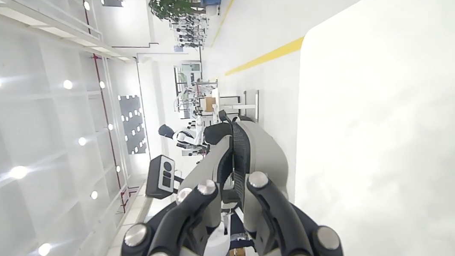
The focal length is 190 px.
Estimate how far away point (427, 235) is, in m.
0.280
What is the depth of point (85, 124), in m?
5.309
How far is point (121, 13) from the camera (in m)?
6.222
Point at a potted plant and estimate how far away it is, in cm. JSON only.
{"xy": [174, 6], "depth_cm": 483.1}
